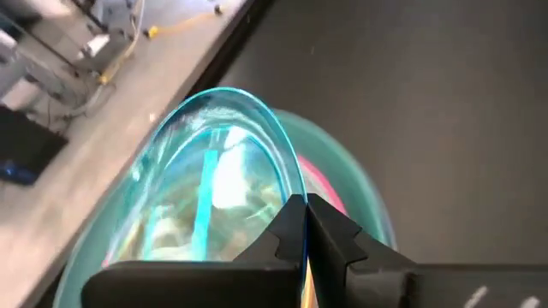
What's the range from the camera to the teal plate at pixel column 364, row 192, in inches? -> 8.2
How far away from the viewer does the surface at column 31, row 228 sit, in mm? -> 1788
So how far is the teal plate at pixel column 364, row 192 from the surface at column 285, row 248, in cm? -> 15.9
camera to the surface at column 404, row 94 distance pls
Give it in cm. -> 23.8
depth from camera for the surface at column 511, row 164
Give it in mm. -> 180
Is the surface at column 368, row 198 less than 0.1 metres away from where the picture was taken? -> No
